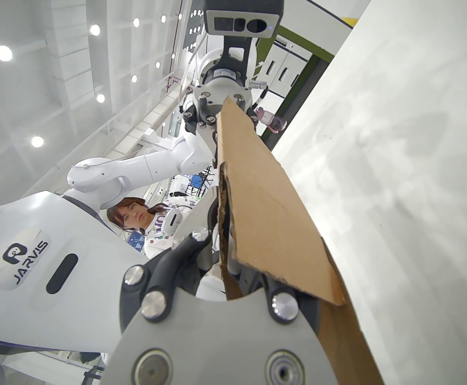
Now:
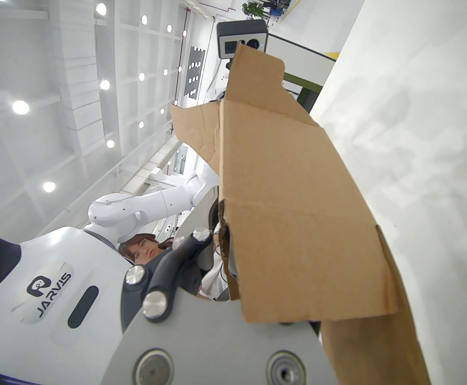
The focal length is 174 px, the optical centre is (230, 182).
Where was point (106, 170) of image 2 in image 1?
[97, 127]
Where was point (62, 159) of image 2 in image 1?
[49, 113]
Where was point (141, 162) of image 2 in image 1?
[133, 121]
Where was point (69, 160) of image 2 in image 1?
[57, 113]
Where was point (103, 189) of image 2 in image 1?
[93, 147]
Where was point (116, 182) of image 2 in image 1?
[107, 141]
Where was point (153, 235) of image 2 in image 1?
[143, 200]
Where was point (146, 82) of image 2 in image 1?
[141, 29]
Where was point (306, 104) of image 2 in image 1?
[314, 73]
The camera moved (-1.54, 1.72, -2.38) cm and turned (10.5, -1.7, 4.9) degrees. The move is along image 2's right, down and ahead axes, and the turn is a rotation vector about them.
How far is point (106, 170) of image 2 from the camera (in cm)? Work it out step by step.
Same point in image 1: (97, 127)
Lens distortion: too large to triangulate
Depth ≈ 474.4 cm
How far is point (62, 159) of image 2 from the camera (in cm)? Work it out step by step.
Same point in image 1: (49, 113)
Lens distortion: too large to triangulate
Depth ≈ 376.9 cm
